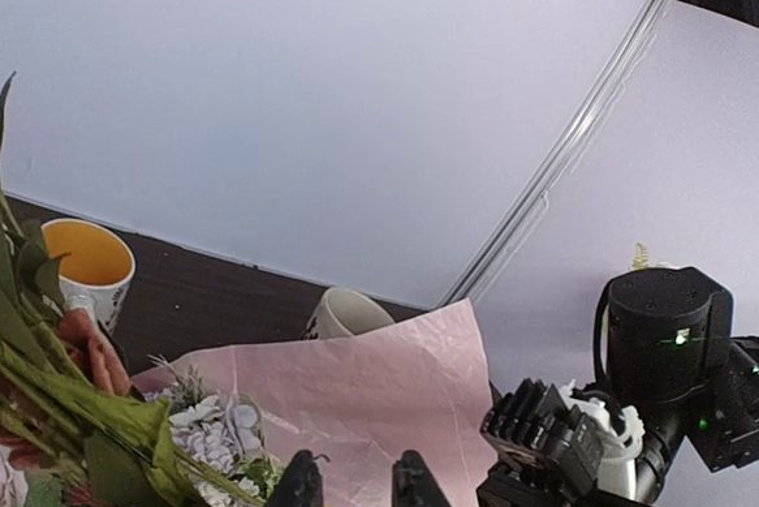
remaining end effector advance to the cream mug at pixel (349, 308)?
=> 34.1 cm.
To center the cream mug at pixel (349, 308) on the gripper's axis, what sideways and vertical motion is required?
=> 0.9 cm left; 17.5 cm down.
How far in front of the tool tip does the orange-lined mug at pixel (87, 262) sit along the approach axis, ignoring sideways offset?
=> 23.5 cm.
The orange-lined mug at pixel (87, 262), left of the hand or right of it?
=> Left.
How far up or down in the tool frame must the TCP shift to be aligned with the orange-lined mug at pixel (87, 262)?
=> 6.9 cm down.
